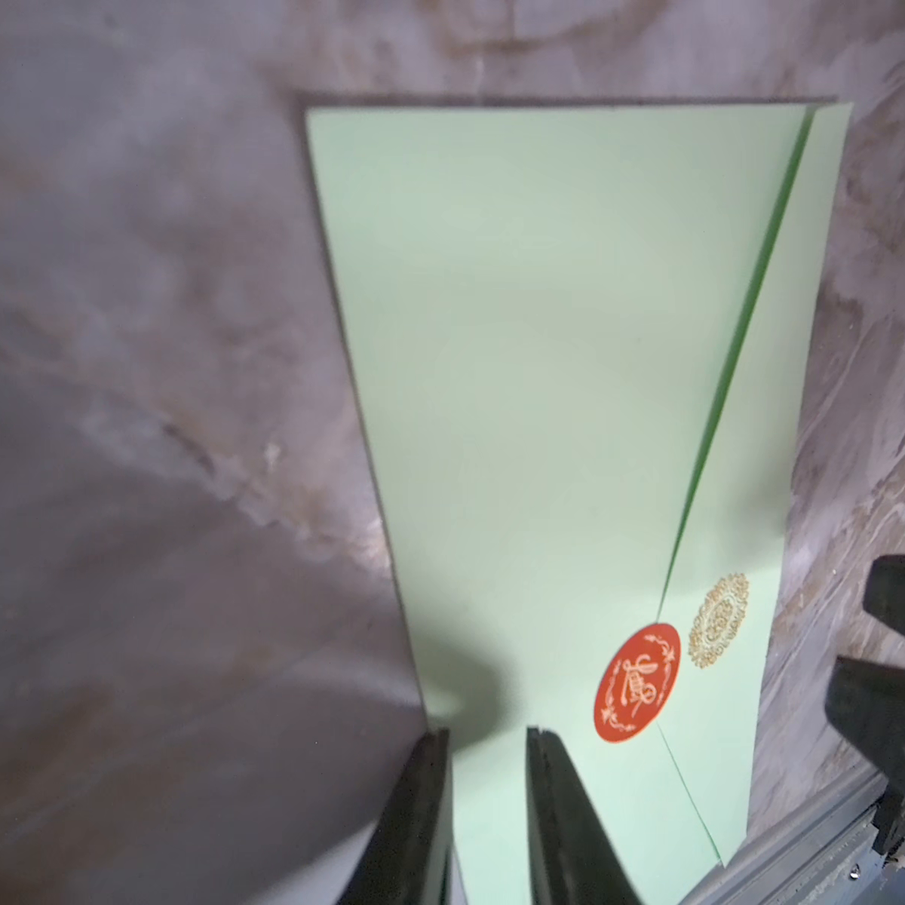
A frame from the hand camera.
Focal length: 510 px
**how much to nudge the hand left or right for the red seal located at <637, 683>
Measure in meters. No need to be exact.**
My estimate is 0.04 m right.

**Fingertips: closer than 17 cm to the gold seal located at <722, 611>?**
Yes

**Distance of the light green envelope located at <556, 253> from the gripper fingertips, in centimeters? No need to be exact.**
Roughly 8 cm.

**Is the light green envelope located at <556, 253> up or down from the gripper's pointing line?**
Shift up.

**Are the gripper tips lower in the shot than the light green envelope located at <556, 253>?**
Yes.

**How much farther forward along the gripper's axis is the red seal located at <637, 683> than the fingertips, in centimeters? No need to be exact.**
3 cm or so.

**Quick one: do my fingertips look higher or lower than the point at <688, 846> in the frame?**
The fingertips are higher in the frame.

